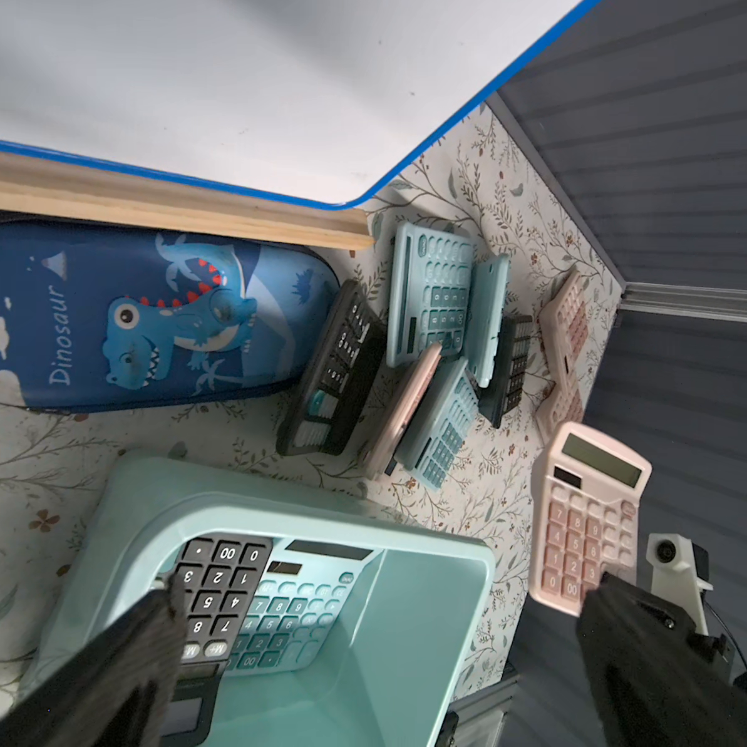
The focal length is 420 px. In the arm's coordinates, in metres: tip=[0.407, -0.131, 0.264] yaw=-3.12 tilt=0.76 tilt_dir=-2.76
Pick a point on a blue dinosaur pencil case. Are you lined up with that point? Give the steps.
Blue dinosaur pencil case: at (121, 313)
Spot straight below the gripper: (137, 398)
Error right in the image ≈ -0.003 m
Error up in the image ≈ 0.048 m
Image right, in the arm's axes = (cos(yaw), sin(yaw)) = (cos(-3.12), sin(-3.12)) = (-1.000, -0.022)
Image up, in the arm's axes = (-sin(yaw), cos(yaw)) = (0.022, -1.000)
Move = error right × image right + error up × image up = -0.003 × (-1.000, -0.022) + 0.048 × (0.022, -1.000) = (0.004, -0.048) m
Target = tip + move = (0.407, -0.131) + (0.004, -0.048) = (0.411, -0.179) m
Length of the move = √(0.004² + (-0.048)²) = 0.048 m
Lined up (within 0.02 m)? 0.048 ≥ 0.02, so no
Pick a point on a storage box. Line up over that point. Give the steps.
Storage box: at (425, 645)
Spot straight below the gripper: (137, 398)
Error right in the image ≈ 0.177 m
Error up in the image ≈ -0.224 m
Image right, in the arm's axes = (cos(yaw), sin(yaw)) = (cos(-3.12), sin(-3.12)) = (-1.000, -0.022)
Image up, in the arm's axes = (-sin(yaw), cos(yaw)) = (0.022, -1.000)
Move = error right × image right + error up × image up = 0.177 × (-1.000, -0.022) + (-0.224) × (0.022, -1.000) = (-0.182, 0.220) m
Target = tip + move = (0.407, -0.131) + (-0.182, 0.220) = (0.225, 0.089) m
Length of the move = √((-0.182)² + 0.220²) = 0.286 m
Already lined up (within 0.02 m)? 0.286 ≥ 0.02, so no
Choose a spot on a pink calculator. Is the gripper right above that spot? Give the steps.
Pink calculator: at (588, 516)
Spot straight below the gripper: (137, 398)
Error right in the image ≈ 0.298 m
Error up in the image ≈ -0.125 m
Image right, in the arm's axes = (cos(yaw), sin(yaw)) = (cos(-3.12), sin(-3.12)) = (-1.000, -0.022)
Image up, in the arm's axes = (-sin(yaw), cos(yaw)) = (0.022, -1.000)
Move = error right × image right + error up × image up = 0.298 × (-1.000, -0.022) + (-0.125) × (0.022, -1.000) = (-0.301, 0.118) m
Target = tip + move = (0.407, -0.131) + (-0.301, 0.118) = (0.106, -0.013) m
Length of the move = √((-0.301)² + 0.118²) = 0.323 m
Lined up (within 0.02 m)? 0.323 ≥ 0.02, so no
